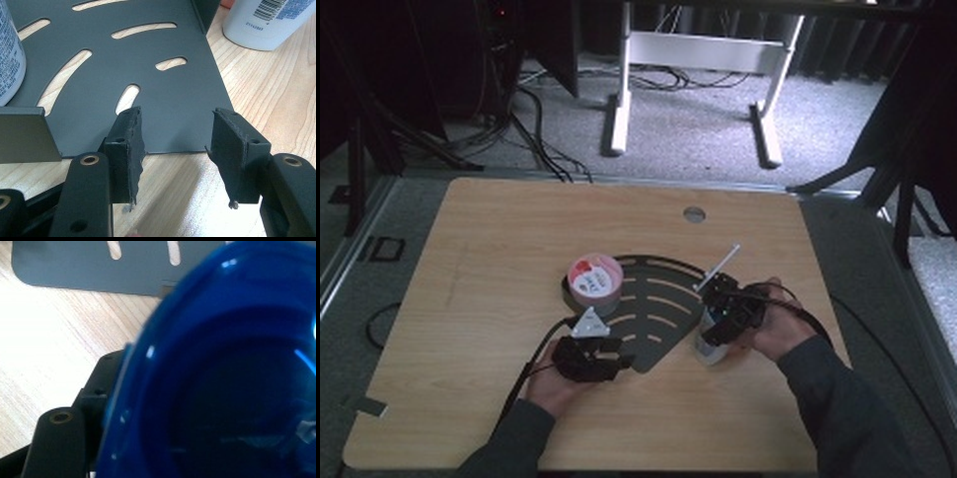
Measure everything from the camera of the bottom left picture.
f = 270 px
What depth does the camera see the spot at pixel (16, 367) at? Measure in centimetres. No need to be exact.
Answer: Approximately 19 centimetres.
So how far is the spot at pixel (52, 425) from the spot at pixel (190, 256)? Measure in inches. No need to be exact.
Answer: Approximately 6 inches.
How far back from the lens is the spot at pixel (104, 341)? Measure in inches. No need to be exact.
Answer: Approximately 7 inches.
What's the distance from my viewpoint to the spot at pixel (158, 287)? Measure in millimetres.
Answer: Approximately 188 millimetres.
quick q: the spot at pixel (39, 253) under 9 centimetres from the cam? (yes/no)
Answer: No.
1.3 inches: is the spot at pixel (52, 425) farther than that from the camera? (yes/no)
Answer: Yes.
